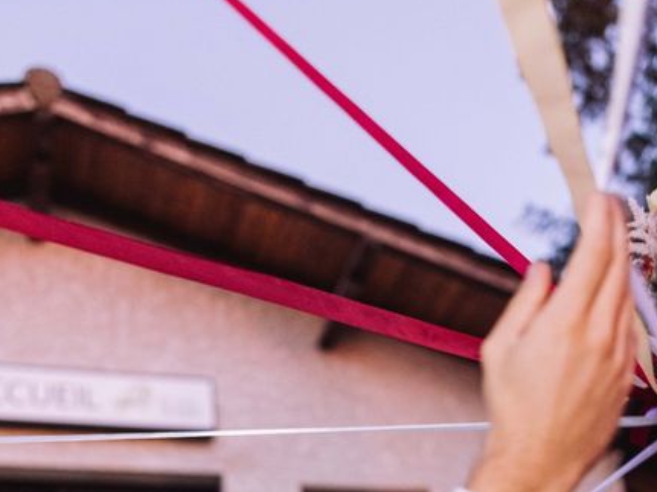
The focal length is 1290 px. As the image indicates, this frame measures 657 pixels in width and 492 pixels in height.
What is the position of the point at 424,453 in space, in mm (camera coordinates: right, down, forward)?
(613, 1326, 8221)

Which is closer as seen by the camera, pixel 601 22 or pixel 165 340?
pixel 165 340

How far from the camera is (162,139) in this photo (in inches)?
309

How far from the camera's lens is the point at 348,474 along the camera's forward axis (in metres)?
7.89

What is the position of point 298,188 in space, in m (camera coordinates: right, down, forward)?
(-0.19, -0.36, 8.00)

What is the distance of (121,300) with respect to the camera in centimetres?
802

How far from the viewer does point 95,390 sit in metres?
7.41

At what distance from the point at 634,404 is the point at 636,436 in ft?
0.91

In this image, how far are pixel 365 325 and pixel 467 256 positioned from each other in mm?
6153

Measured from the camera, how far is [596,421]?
1094 millimetres

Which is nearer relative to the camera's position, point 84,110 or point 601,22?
point 84,110

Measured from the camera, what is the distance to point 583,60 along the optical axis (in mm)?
10421

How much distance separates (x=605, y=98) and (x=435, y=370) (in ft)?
10.4

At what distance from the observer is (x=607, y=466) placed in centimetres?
881

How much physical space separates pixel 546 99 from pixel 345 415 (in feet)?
22.9

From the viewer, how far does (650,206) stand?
303cm

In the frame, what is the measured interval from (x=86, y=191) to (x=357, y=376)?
85.3 inches

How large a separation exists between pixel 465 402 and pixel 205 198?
87.2 inches

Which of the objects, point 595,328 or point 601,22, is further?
point 601,22

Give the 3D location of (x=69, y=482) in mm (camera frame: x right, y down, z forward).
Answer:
(-1442, 1316, 7241)

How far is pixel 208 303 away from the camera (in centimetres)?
826

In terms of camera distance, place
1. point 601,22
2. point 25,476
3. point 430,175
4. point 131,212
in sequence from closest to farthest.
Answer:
point 430,175
point 25,476
point 131,212
point 601,22

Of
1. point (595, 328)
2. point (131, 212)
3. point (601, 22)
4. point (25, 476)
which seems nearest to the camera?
point (595, 328)
